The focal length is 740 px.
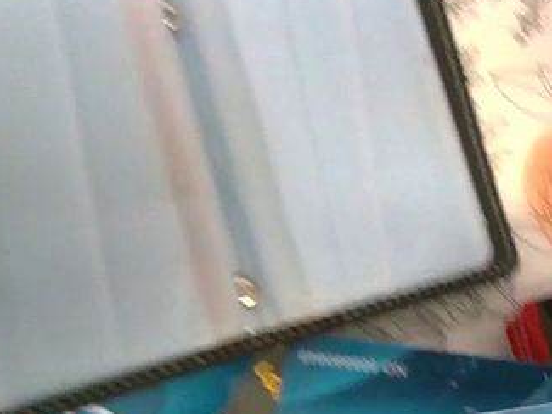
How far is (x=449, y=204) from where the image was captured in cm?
19.6

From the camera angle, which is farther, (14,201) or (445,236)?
(445,236)

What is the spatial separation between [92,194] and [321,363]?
0.229 feet

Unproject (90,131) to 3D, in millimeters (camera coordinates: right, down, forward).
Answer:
(-42, -17, 178)

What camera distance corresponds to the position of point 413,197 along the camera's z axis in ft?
0.635

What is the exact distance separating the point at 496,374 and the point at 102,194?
0.107 m

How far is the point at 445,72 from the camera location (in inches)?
8.04

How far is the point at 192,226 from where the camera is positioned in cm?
17.9

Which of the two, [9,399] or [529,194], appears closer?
[9,399]

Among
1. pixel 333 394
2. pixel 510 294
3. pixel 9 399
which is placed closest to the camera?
pixel 9 399

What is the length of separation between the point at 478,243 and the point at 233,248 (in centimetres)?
6.7

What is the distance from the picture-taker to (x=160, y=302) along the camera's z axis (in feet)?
0.568

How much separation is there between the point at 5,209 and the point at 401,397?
10.4 centimetres

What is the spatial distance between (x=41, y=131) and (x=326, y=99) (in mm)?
70

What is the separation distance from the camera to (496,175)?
21.3 centimetres

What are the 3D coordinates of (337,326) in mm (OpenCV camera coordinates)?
(16, 31, 188)

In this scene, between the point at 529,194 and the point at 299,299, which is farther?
the point at 529,194

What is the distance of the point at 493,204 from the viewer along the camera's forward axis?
0.203m

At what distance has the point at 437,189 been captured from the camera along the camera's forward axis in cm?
19.6

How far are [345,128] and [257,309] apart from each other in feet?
0.173

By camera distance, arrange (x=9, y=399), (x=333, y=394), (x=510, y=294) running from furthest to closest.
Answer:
(x=510, y=294), (x=333, y=394), (x=9, y=399)

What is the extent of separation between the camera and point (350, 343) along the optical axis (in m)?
0.190

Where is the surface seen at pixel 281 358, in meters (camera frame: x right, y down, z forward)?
(0.002, 0.039, 0.187)
